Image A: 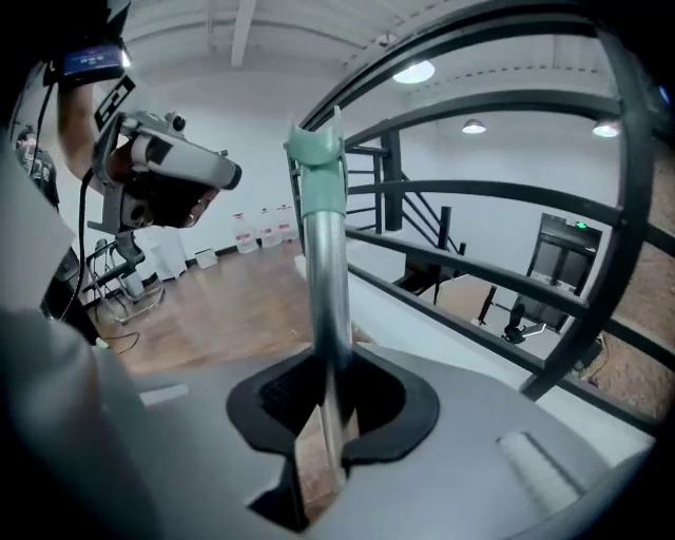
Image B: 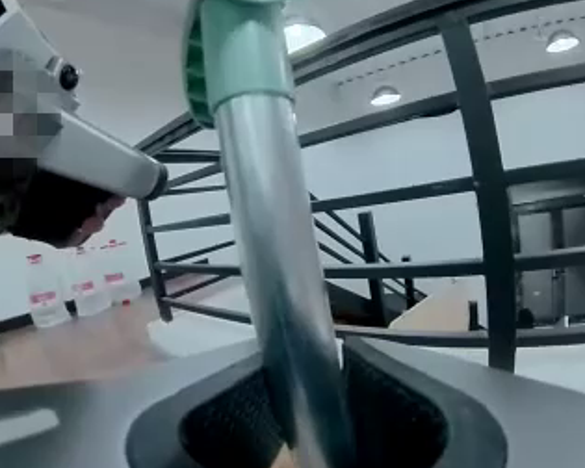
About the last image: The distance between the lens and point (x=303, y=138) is 67 cm.
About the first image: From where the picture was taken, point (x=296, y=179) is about 100 cm away.
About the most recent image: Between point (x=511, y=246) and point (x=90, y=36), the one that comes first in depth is point (x=511, y=246).
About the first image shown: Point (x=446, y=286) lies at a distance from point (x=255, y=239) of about 347 cm.
